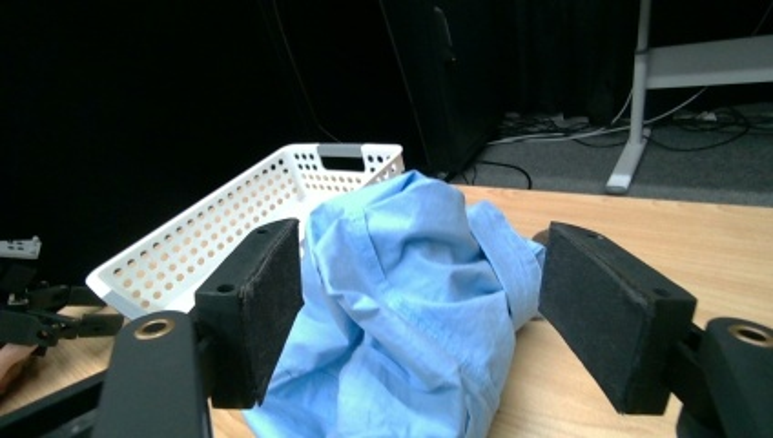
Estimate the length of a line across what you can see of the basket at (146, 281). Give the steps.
True size: about 29.7 cm
Edge pixels: (115, 307), (364, 145)
Apparent size = sqrt((364 - 115)^2 + (307 - 145)^2) = 297 px
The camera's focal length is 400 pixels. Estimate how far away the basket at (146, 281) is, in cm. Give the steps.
Distance = focal length * true size / apparent size = 400 * 29.7 / 297 = 40.0 cm
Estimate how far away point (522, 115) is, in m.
2.10
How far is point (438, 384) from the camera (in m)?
0.18
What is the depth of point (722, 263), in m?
0.30
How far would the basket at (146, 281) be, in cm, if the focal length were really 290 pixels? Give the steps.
Distance = focal length * true size / apparent size = 290 * 29.7 / 297 = 29.0 cm
